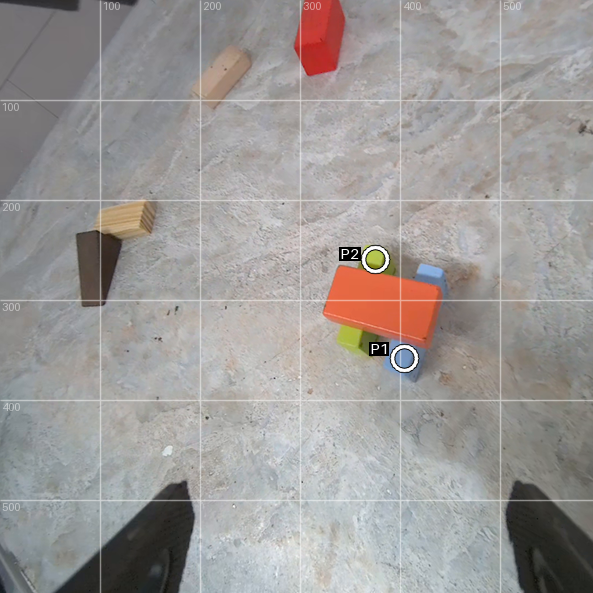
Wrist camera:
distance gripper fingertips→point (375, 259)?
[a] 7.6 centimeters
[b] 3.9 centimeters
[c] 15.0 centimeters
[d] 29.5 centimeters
c
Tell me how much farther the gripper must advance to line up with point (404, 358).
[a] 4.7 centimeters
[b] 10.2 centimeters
b
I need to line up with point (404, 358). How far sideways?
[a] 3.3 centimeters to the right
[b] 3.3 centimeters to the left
a
